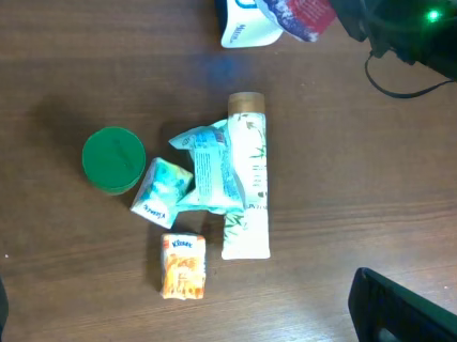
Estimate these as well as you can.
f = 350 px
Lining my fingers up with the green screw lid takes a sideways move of 2.8 inches left.
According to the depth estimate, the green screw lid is 14.2 inches from the camera.
